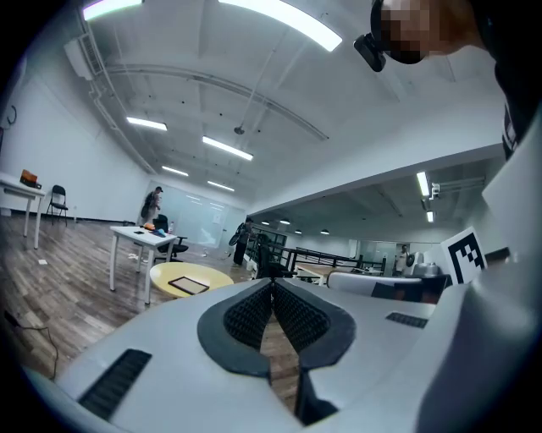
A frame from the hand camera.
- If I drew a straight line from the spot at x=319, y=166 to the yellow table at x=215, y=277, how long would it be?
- 2.62m
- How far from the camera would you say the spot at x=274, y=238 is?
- 7.21m
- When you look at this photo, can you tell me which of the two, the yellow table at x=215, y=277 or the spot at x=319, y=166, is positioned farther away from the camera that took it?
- The spot at x=319, y=166
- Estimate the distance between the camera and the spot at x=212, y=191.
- 6.33m
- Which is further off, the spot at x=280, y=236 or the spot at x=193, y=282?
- The spot at x=280, y=236
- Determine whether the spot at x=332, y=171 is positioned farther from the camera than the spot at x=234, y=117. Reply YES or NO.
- NO
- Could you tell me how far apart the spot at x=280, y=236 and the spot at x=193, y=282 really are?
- 6.77m
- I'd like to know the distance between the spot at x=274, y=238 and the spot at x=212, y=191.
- 4.29m
